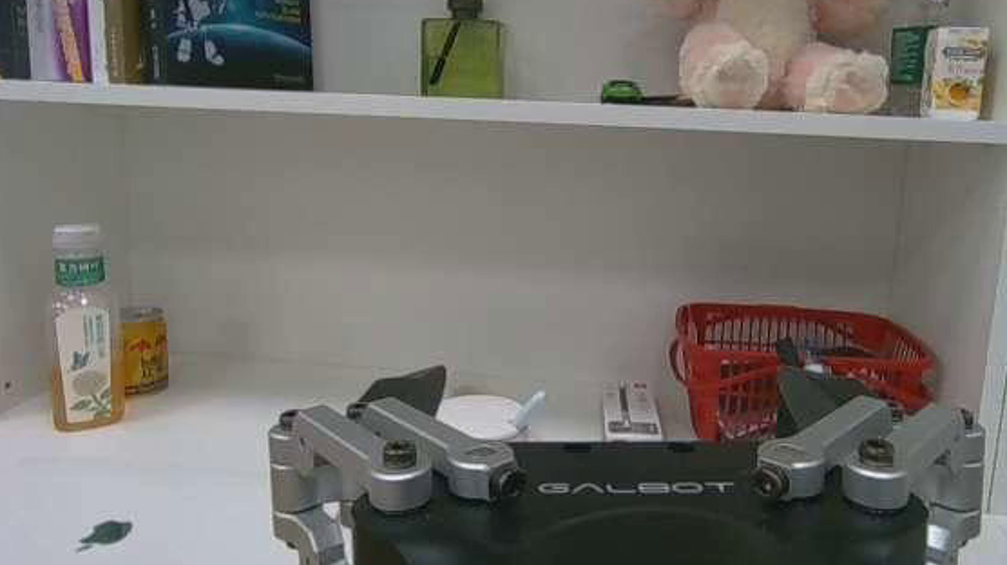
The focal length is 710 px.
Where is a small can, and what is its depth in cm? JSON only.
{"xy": [145, 328], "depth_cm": 75.5}
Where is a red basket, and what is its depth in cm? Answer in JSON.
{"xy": [725, 359], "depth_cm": 66.2}
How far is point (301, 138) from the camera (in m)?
0.844
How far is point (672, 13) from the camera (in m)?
0.680
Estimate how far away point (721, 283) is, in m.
0.827
